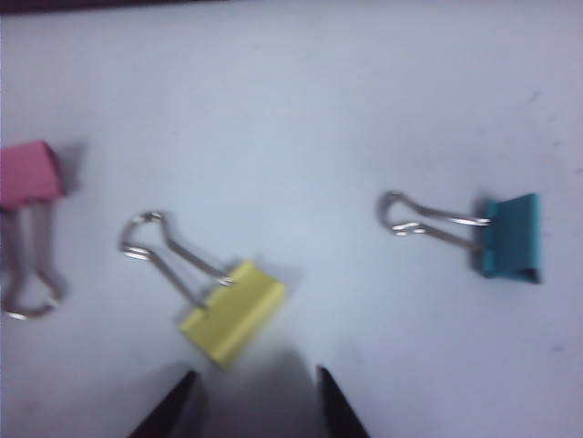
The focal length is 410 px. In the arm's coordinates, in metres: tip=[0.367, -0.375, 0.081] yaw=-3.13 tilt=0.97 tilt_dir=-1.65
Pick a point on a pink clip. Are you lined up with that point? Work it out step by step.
Pink clip: at (29, 177)
Spot straight below the gripper: (258, 386)
Gap right in the image ≈ -0.061 m
Gap up in the image ≈ 0.047 m
Image right, in the arm's axes = (cos(yaw), sin(yaw)) = (cos(-3.13), sin(-3.13)) = (-1.000, -0.012)
Image up, in the arm's axes = (-sin(yaw), cos(yaw)) = (0.012, -1.000)
Move = gap right × image right + gap up × image up = -0.061 × (-1.000, -0.012) + 0.047 × (0.012, -1.000) = (0.062, -0.046) m
Target = tip + move = (0.367, -0.375) + (0.062, -0.046) = (0.429, -0.421) m
Distance to move = √(0.062² + (-0.046)²) = 0.077 m
Lined up (within 0.02 m)? 0.077 ≥ 0.02, so no
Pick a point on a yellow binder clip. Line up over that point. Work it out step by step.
Yellow binder clip: at (223, 321)
Spot straight below the gripper: (258, 386)
Gap right in the image ≈ -0.010 m
Gap up in the image ≈ 0.013 m
Image right, in the arm's axes = (cos(yaw), sin(yaw)) = (cos(-3.13), sin(-3.13)) = (-1.000, -0.012)
Image up, in the arm's axes = (-sin(yaw), cos(yaw)) = (0.012, -1.000)
Move = gap right × image right + gap up × image up = -0.010 × (-1.000, -0.012) + 0.013 × (0.012, -1.000) = (0.010, -0.013) m
Target = tip + move = (0.367, -0.375) + (0.010, -0.013) = (0.377, -0.388) m
Distance to move = √(0.010² + (-0.013)²) = 0.016 m
Lined up to begin with (within 0.02 m)? 0.016 < 0.02, so yes
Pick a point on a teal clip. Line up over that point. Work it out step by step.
Teal clip: at (508, 246)
Spot straight below the gripper: (258, 386)
Gap right in the image ≈ 0.066 m
Gap up in the image ≈ 0.037 m
Image right, in the arm's axes = (cos(yaw), sin(yaw)) = (cos(-3.13), sin(-3.13)) = (-1.000, -0.012)
Image up, in the arm's axes = (-sin(yaw), cos(yaw)) = (0.012, -1.000)
Move = gap right × image right + gap up × image up = 0.066 × (-1.000, -0.012) + 0.037 × (0.012, -1.000) = (-0.066, -0.038) m
Target = tip + move = (0.367, -0.375) + (-0.066, -0.038) = (0.301, -0.413) m
Distance to move = √((-0.066)² + (-0.038)²) = 0.076 m
Lined up to begin with (within 0.02 m)? 0.076 ≥ 0.02, so no
